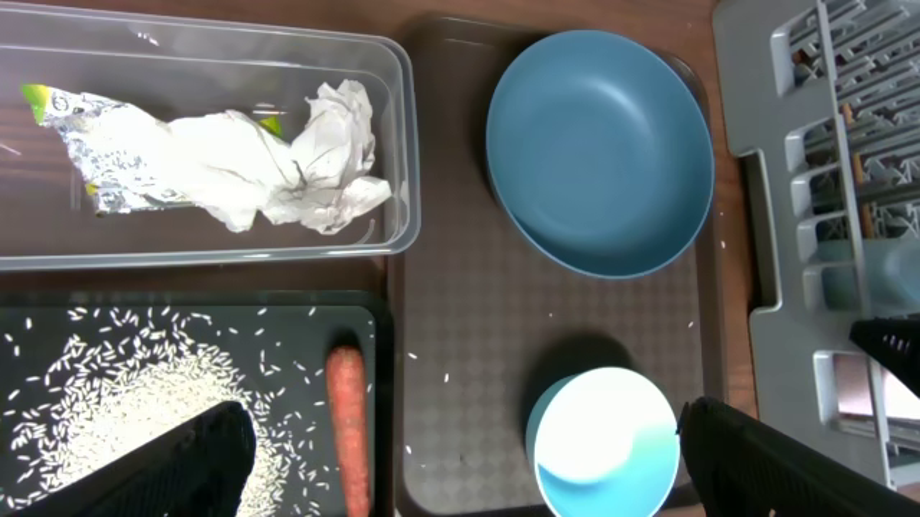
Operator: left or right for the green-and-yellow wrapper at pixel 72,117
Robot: To bring the tool in line with the green-and-yellow wrapper at pixel 72,117, nudge it left.
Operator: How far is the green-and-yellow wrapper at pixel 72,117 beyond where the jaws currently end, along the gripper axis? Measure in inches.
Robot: Measured along the approach axis, the fingertips are short of the green-and-yellow wrapper at pixel 72,117 by 8.4 in.
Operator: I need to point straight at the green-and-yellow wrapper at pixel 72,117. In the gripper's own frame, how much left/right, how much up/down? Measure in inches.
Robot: The sideways and vertical offset from the gripper's axis to the green-and-yellow wrapper at pixel 72,117 is 9.1 in to the left and 1.1 in up.
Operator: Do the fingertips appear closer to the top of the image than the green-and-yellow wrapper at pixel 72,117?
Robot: No.
